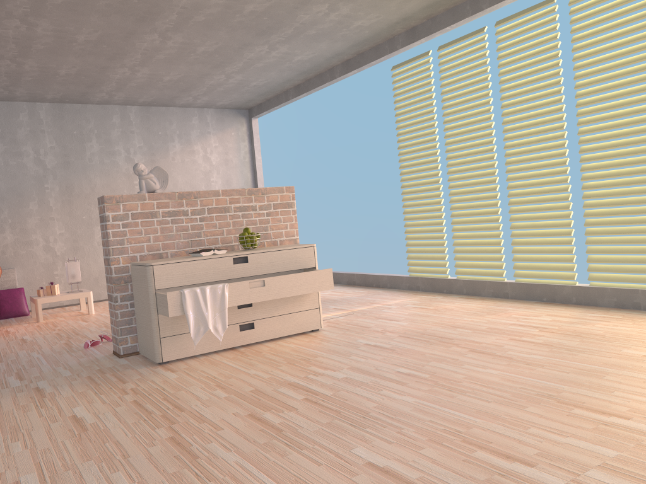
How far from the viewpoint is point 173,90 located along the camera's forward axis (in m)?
6.67

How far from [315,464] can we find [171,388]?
125 cm

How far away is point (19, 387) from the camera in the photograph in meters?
3.10

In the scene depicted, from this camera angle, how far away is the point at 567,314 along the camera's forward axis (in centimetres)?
373

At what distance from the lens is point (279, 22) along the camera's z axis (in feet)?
15.5

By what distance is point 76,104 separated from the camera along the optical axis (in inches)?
271

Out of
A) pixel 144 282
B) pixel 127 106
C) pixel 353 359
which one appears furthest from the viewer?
pixel 127 106

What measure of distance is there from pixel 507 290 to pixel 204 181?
468 centimetres

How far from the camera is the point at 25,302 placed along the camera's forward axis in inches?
248

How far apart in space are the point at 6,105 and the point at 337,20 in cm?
417

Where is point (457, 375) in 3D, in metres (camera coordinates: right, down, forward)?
(0.62, 0.62, 2.59)

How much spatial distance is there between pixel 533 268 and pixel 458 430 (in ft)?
8.85

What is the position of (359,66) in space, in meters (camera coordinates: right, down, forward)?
(0.38, -1.85, 5.88)

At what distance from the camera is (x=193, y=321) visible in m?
3.20

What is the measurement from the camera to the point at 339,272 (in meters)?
6.60

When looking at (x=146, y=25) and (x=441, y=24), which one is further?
(x=441, y=24)

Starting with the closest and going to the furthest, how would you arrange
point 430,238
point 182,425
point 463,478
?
1. point 463,478
2. point 182,425
3. point 430,238

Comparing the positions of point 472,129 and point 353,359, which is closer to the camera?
point 353,359

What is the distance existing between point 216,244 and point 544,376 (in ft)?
7.81

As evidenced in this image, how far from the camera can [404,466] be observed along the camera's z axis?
1717 mm

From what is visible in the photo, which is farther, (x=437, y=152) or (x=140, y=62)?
(x=140, y=62)

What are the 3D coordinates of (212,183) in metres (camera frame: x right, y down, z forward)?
(-1.55, -0.82, 7.84)

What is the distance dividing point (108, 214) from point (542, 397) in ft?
9.04
